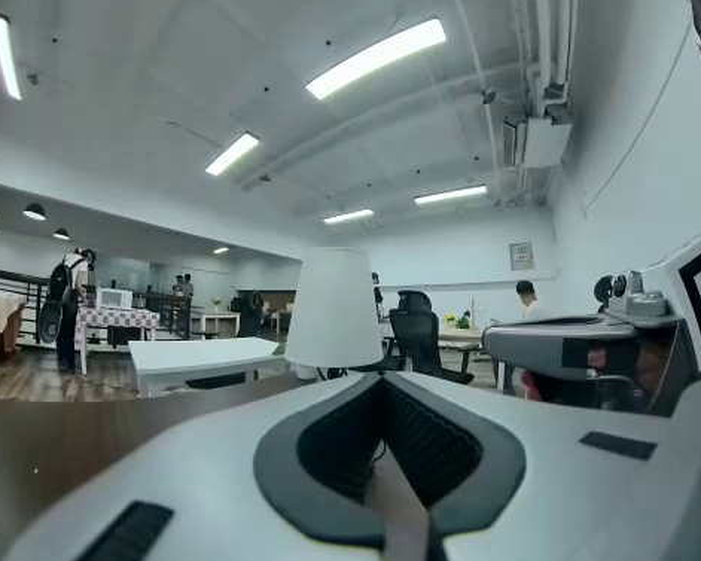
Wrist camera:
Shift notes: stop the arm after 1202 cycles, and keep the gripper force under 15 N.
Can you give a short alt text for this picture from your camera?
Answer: Wide-angle robot view of a bright, open workspace
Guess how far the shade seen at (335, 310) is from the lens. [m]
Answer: 0.32
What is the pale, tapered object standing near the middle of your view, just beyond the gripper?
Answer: It is a white lampshade.
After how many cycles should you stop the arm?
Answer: I should stop the arm after 1202 cycles.
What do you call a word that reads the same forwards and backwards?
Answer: A palindrome
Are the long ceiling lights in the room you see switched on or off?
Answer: The long ceiling lights are switched on.
